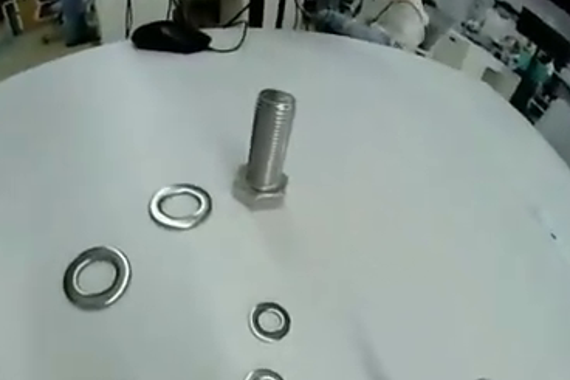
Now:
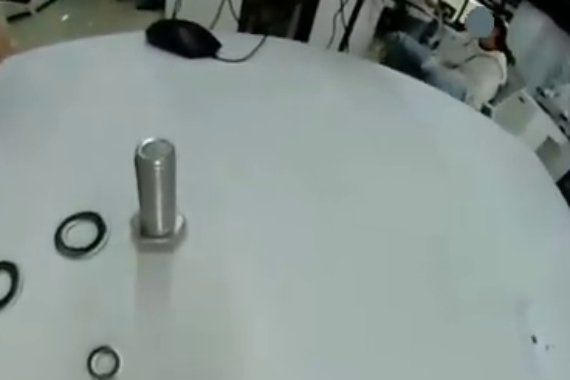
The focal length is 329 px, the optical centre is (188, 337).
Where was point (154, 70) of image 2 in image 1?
[155, 69]
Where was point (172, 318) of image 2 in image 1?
[312, 264]
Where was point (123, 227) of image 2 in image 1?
[222, 192]
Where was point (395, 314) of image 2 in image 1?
[462, 231]
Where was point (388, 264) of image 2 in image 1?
[439, 193]
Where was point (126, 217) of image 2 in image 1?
[223, 182]
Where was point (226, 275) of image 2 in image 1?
[336, 219]
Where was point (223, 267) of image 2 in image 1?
[330, 213]
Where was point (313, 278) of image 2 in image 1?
[398, 212]
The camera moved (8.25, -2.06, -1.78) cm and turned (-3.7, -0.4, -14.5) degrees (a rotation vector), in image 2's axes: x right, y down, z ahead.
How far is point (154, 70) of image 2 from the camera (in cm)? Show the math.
Same point in image 1: (155, 69)
Lens distortion: too large to triangulate
Estimated depth ≈ 26.4 cm
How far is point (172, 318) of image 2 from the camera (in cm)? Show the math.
Same point in image 1: (312, 264)
Lens distortion: too large to triangulate
Estimated depth ≈ 17.5 cm
